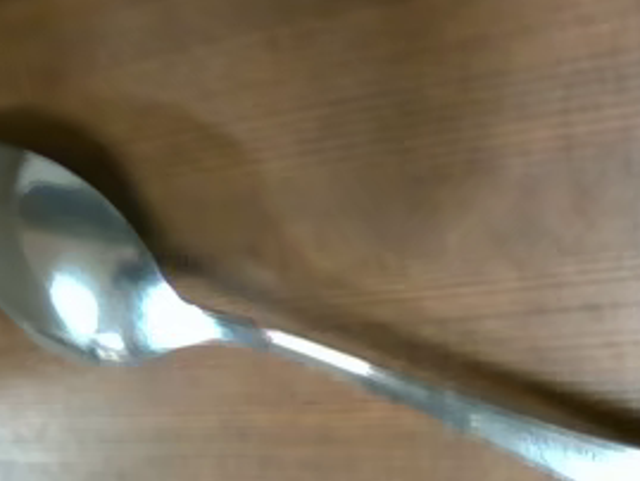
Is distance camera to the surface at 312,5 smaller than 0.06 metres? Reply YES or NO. NO
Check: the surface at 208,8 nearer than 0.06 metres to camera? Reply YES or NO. NO
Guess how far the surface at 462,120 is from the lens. 0.131 metres
